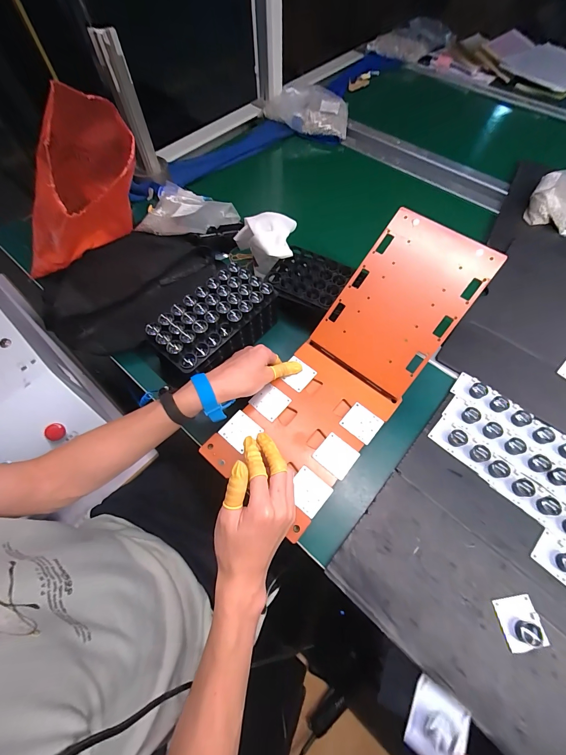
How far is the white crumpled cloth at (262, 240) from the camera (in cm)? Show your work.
Edge pixels: (264, 212), (264, 277)
Real span ≈ 11.4 cm
Span in pixels = 277 − 212 = 65 px
Focal length ≈ 310 px
Depth = focal length × real span ÷ span in pixels = 310 × 11.4 ÷ 65 = 54.4 cm
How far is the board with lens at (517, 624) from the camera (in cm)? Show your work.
Edge pixels: (510, 596), (530, 651)
Real span ≈ 6.6 cm
Span in pixels = √((530 − 510)² + (651 − 596)²) = 59 px
Depth = focal length × real span ÷ span in pixels = 310 × 6.6 ÷ 59 = 34.7 cm
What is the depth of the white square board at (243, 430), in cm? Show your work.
Edge pixels: (252, 419), (228, 443)
Real span ≈ 4.7 cm
Span in pixels = √((252 − 228)² + (443 − 419)²) = 34 px
Depth = focal length × real span ÷ span in pixels = 310 × 4.7 ÷ 34 = 42.9 cm
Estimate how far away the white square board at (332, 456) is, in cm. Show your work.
Edge pixels: (321, 443), (351, 468)
Real span ≈ 5.2 cm
Span in pixels = √((351 − 321)² + (468 − 443)²) = 39 px
Depth = focal length × real span ÷ span in pixels = 310 × 5.2 ÷ 39 = 41.3 cm
